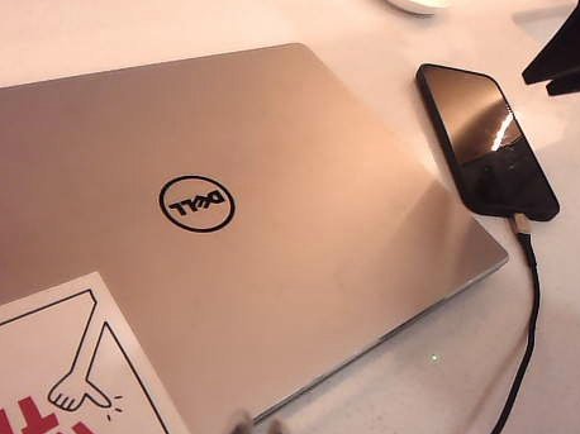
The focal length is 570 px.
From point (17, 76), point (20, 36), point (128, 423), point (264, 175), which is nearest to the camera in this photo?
point (128, 423)

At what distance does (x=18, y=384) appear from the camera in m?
0.23

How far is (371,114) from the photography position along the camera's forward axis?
40.9cm

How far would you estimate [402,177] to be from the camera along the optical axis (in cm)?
37.3

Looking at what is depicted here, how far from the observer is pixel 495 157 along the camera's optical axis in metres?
0.44

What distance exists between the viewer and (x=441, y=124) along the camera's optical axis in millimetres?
451

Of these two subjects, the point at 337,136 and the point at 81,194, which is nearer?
the point at 81,194

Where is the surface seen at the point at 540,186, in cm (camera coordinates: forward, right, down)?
(43.4, 19.2, -2.3)

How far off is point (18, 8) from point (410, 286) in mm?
325

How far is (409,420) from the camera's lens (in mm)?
288

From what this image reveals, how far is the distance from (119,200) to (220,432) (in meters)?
0.13

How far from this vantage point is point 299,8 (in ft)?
1.71

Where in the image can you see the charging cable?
[522,366]

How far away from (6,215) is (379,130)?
238mm

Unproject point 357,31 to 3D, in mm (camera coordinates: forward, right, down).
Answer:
(524, 62, -171)

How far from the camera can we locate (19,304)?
0.25 m

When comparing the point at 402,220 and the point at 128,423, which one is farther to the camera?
the point at 402,220

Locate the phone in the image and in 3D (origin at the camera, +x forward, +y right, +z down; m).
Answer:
(488, 143), at (0.450, 0.157, -0.058)

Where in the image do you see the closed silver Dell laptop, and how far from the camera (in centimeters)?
[177,213], 30.3 centimeters

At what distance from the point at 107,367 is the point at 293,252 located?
11.0cm
